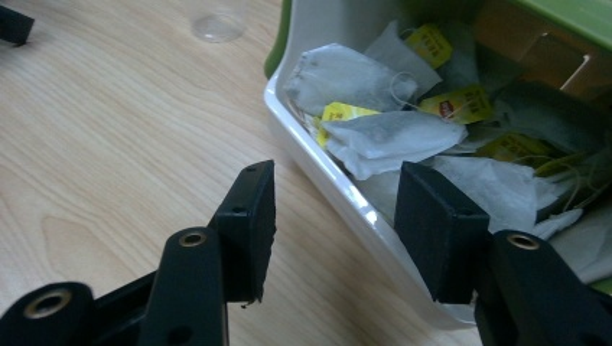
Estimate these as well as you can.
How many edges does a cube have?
A cube has twelve edges.

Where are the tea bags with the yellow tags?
Inside the white and green container

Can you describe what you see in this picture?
A black two-fingered gripper is at the edge of a white and green container holding white tea bags with yellow tags, on a light wood-grain table with part of a clear cup near the top.

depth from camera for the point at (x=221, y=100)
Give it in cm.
Estimated at 23.4 centimeters.

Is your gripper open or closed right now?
Your question has a clear answer here: my gripper is open.

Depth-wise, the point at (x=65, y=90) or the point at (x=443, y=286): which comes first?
The point at (x=443, y=286), it seems.

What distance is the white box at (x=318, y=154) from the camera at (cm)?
13.4 centimeters or so.

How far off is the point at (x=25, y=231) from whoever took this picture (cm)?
Maybe 16.5 centimeters.

